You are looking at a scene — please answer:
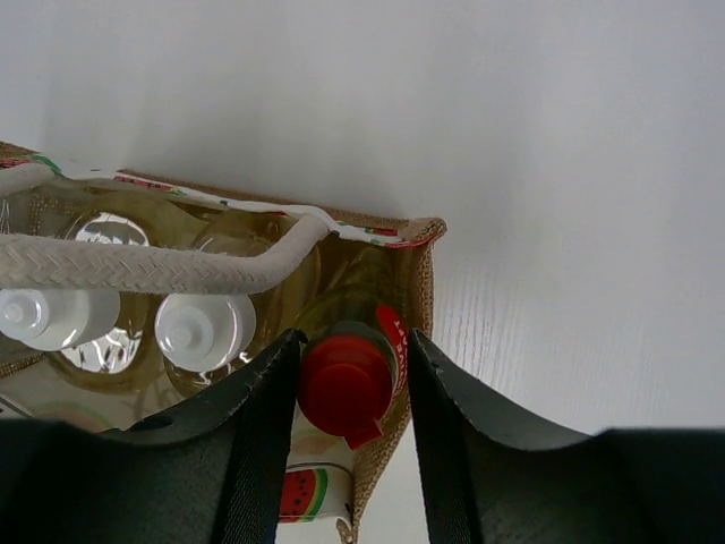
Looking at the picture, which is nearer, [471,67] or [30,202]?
[30,202]

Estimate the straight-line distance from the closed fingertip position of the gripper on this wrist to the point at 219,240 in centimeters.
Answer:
6.9

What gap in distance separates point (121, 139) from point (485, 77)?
0.27m

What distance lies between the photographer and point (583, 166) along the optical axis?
323 millimetres

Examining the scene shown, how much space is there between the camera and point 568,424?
332 mm

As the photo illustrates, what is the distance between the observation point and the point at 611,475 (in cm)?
3.5

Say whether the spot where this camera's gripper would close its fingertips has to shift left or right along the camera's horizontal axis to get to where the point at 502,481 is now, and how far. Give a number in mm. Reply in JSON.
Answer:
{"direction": "right", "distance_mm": 20}

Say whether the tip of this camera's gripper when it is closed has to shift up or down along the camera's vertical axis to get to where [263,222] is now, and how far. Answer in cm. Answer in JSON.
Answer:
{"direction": "up", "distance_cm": 4.1}

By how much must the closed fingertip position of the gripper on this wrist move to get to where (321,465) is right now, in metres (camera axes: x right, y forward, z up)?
(-0.015, 0.051, -0.066)

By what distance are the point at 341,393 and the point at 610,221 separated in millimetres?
285

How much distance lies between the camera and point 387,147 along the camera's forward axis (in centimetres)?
32.2

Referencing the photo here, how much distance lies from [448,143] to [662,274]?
0.19 m

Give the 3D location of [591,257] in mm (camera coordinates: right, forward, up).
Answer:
(170, 326, 13)

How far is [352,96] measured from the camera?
320mm

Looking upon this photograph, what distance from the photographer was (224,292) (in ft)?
0.36

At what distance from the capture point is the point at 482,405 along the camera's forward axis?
85 mm

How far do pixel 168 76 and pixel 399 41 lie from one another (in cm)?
16.9

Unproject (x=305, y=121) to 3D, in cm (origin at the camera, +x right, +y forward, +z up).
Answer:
(-4.1, 32.1, 11.1)

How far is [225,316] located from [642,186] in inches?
12.52

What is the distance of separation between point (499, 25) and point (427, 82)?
0.07m

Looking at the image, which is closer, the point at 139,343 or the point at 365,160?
the point at 139,343

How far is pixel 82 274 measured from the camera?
3.24 inches

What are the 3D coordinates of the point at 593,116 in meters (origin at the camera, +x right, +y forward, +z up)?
(0.168, 0.321, 0.117)

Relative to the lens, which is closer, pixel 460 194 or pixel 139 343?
pixel 139 343

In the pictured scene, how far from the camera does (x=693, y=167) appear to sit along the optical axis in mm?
323
